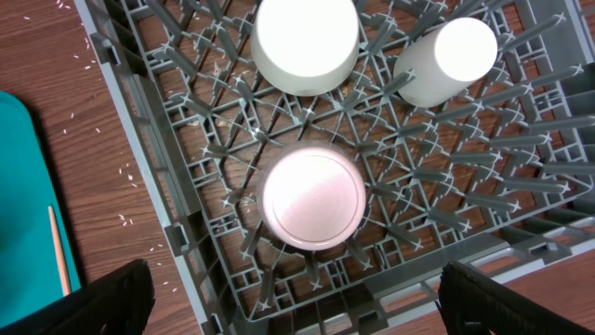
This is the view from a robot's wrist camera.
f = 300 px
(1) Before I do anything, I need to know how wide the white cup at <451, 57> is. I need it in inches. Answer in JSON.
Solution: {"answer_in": 2.3}
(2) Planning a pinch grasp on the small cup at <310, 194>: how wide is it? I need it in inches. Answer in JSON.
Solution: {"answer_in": 4.0}
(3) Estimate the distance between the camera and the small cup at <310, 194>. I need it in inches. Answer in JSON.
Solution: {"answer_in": 11.1}
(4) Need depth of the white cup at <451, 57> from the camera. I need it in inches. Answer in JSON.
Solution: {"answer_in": 10.3}
